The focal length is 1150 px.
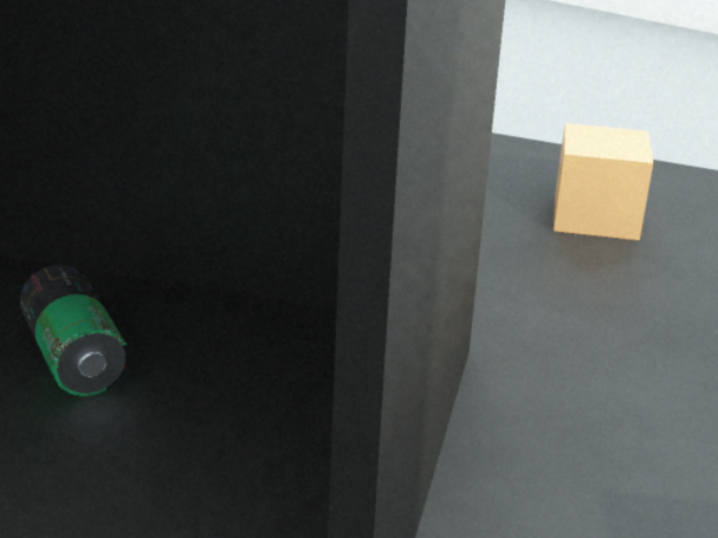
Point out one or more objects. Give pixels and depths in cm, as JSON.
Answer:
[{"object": "cube", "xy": [602, 181], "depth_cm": 53.2}, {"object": "battery", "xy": [73, 330], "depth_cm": 38.1}]

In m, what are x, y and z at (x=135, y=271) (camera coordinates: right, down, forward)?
(-0.091, 0.001, 0.467)

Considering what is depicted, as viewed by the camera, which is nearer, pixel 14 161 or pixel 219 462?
pixel 219 462

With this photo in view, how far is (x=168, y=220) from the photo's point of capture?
452mm

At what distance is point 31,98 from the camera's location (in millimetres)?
442

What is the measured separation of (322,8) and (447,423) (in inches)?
5.96

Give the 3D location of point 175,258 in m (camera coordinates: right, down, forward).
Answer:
(-0.073, -0.004, 0.459)

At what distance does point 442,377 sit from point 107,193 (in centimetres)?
16.8

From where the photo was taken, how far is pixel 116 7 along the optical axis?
0.416 metres

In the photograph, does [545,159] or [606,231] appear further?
[545,159]

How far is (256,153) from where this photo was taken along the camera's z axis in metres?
0.430

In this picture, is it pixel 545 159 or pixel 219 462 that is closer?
pixel 219 462

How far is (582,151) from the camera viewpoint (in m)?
0.531

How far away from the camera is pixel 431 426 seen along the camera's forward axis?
0.349 meters

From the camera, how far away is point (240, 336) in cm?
43.1

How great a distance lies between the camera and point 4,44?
1.423 feet

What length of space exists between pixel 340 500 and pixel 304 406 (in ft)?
0.442
